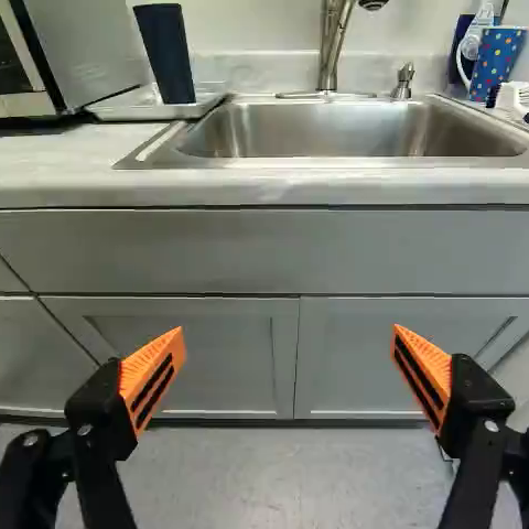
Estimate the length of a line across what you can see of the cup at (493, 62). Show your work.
True span ~ 7.2 cm
Edges: (478, 58), (512, 68)
Span in pixels = sqrt((512 - 478)**2 + (68 - 58)**2) = 35 px
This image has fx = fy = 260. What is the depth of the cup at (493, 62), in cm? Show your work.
Distance = focal length * true span / span in pixels = 260 * 7.2 / 35 = 53.5 cm
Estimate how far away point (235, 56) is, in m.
0.662
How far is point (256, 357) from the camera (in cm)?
53.8
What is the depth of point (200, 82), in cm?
69.4
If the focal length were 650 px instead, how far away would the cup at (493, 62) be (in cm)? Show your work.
Distance = focal length * true span / span in pixels = 650 * 7.2 / 35 = 133.7 cm
